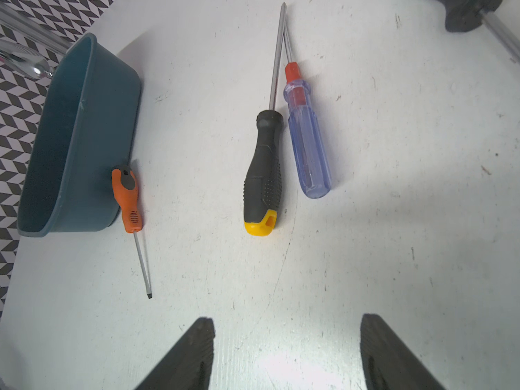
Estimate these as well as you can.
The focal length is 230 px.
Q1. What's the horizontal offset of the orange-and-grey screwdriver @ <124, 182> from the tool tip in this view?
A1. Left: 18 centimetres

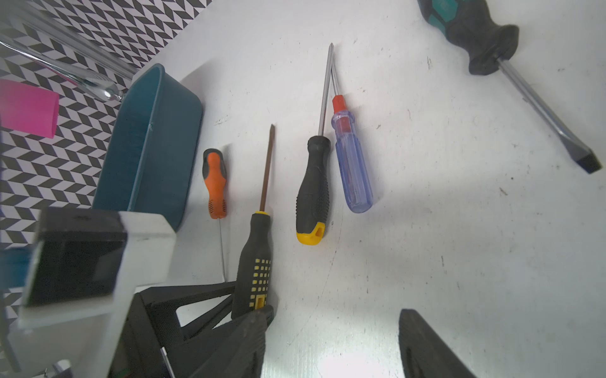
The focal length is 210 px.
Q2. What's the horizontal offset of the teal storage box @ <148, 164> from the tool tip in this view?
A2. Left: 22 centimetres

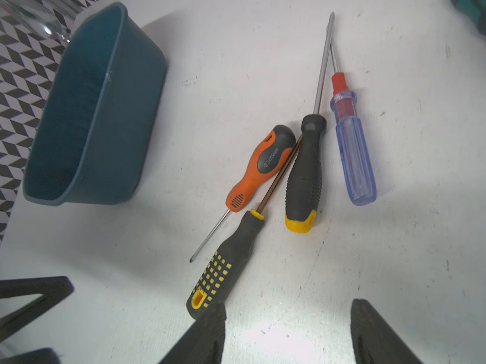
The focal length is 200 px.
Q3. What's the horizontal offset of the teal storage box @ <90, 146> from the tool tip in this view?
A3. Left: 20 centimetres

